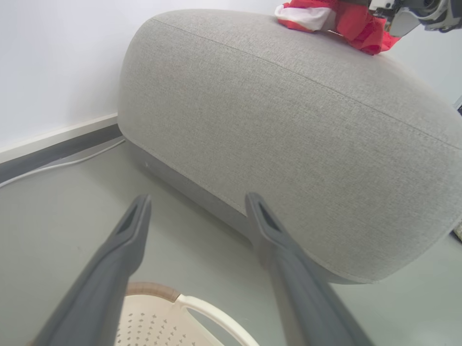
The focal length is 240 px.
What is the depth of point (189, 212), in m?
0.519
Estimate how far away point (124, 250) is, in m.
0.077
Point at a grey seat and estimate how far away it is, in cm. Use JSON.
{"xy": [303, 120], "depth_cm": 28.5}
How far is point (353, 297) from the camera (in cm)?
46.0
